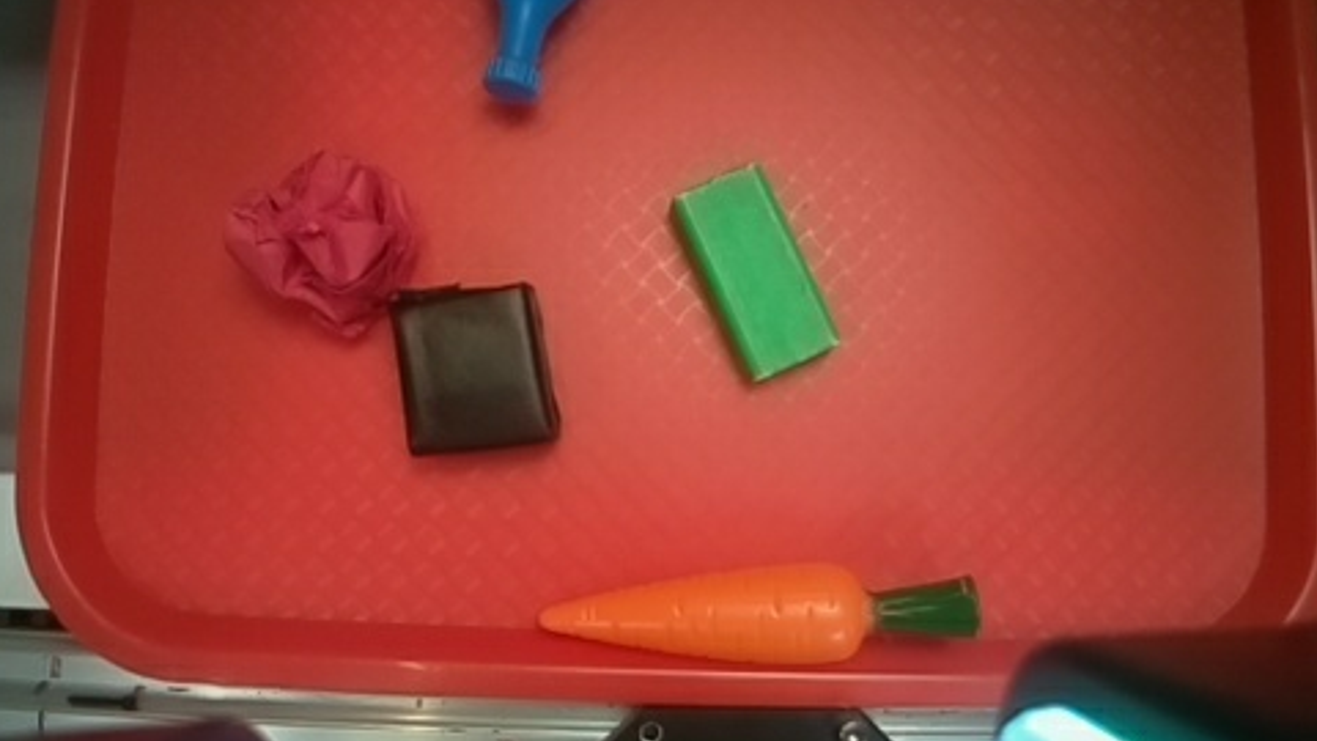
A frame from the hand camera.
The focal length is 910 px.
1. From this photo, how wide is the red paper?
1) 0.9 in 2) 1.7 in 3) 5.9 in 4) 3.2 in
2
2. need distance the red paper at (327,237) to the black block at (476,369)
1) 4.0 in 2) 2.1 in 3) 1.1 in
2
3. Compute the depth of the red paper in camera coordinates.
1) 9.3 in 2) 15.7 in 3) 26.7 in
1
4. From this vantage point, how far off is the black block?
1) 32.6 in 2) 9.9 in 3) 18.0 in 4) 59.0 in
2
